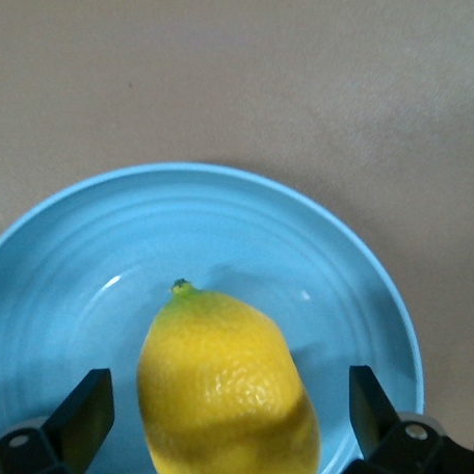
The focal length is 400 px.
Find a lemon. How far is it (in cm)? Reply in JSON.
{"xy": [224, 390], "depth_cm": 11.9}
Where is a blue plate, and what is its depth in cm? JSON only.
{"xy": [48, 287], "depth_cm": 16.1}
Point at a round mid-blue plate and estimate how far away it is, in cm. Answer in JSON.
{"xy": [27, 287], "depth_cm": 15.7}
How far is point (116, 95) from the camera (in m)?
0.170
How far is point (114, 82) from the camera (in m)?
0.170
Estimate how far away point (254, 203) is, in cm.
15.8
